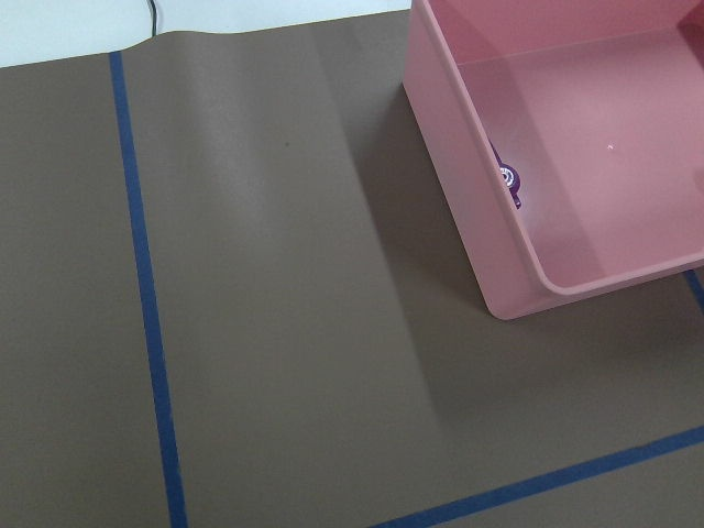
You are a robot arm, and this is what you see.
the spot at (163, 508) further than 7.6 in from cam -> Yes.
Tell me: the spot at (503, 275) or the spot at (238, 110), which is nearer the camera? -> spot at (503, 275)
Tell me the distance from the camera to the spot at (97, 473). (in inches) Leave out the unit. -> 12.5
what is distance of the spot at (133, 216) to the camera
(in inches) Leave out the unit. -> 14.8
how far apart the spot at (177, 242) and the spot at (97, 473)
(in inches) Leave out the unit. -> 6.3
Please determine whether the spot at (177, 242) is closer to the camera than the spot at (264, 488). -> No.
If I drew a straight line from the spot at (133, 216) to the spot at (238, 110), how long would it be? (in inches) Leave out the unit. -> 4.7
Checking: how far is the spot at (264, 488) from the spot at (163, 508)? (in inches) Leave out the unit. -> 2.4
